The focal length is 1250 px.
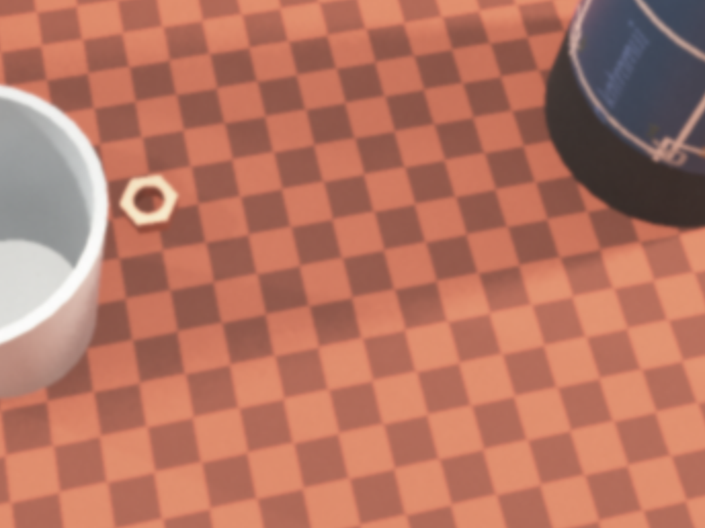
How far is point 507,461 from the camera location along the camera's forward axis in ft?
1.271

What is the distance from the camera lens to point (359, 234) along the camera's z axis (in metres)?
0.413

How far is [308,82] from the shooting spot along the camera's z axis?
1.423ft

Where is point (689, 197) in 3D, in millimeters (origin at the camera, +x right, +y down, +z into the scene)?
(108, -21, 400)

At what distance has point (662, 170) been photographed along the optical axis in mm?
389

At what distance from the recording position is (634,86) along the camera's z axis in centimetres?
36.5

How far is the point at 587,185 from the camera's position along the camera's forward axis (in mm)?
423

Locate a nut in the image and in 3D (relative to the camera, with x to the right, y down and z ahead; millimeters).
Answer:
[142, 191], at (-69, -24, 408)

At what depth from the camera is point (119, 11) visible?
440 millimetres

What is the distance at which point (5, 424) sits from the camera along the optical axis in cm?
38.1
